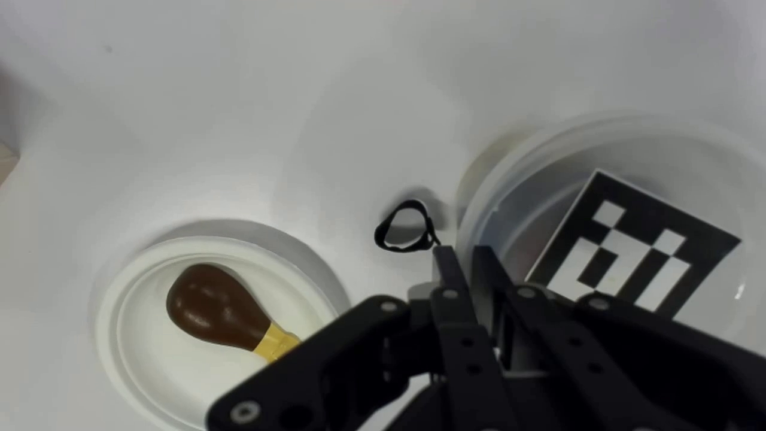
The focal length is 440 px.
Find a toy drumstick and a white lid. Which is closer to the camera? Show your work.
Toy drumstick: at (218, 307), depth ≈ 25.5 cm
White lid: at (172, 371), depth ≈ 28.4 cm
Compare the depths: 25.5 < 28.4
Closer to the camera: toy drumstick
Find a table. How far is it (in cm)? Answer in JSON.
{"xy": [239, 120], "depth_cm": 23.0}
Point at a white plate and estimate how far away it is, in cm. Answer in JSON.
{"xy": [109, 322], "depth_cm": 26.0}
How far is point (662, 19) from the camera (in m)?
0.205
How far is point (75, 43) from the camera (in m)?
0.220
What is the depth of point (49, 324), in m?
0.282
